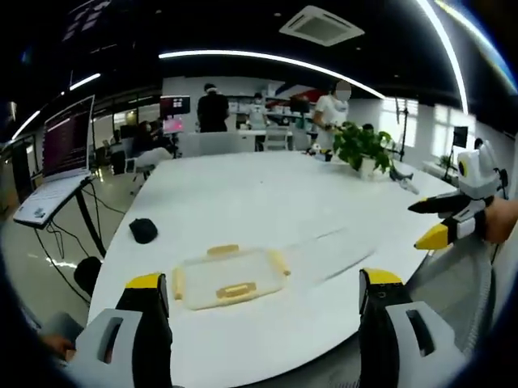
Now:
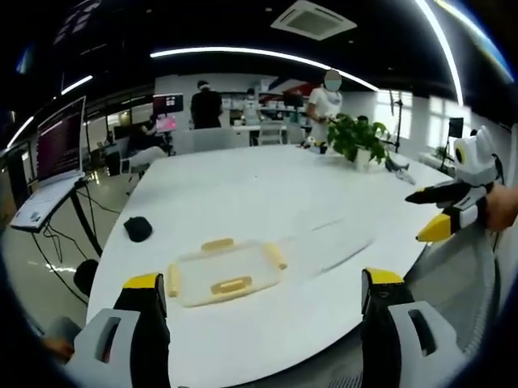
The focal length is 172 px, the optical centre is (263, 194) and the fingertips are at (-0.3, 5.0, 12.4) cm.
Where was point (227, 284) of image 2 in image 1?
[232, 288]
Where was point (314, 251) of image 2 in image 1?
[318, 259]
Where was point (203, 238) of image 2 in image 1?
[209, 242]
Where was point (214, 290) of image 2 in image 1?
[219, 294]
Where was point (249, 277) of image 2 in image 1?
[254, 283]
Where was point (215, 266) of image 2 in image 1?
[220, 270]
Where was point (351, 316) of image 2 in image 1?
[351, 323]
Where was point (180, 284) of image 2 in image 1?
[185, 287]
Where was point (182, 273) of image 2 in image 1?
[187, 276]
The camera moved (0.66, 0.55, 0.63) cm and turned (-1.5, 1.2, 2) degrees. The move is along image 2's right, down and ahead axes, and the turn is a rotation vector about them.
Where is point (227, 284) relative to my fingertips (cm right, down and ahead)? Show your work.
In image 1: (232, 288)
Lens distortion: too large to triangulate
Estimated depth ≈ 21.1 cm
Right of the camera ≈ -4.9 cm
Down from the camera ≈ 12.3 cm
From the fingertips = (right, down, depth) - fingertips = (-4.9, 12.3, 21.1) - (-0.3, 5.0, 12.4) = (-4.6, 7.3, 8.7) cm
Between the fingers? no
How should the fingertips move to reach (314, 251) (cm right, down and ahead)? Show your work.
In image 1: (318, 259)
Lens distortion: small
With the camera's turn undone = (318, 259) rotated by (1.5, -1.2, -2) degrees = (316, 252)
Parallax in x = 316 - 314 = 2 px, too small to triangulate
Estimated depth ≈ 31.3 cm
Right of the camera ≈ 10.0 cm
Down from the camera ≈ 11.1 cm
From the fingertips = (right, down, depth) - fingertips = (10.0, 11.1, 31.3) - (-0.3, 5.0, 12.4) = (10.3, 6.1, 18.9) cm
Between the fingers? no
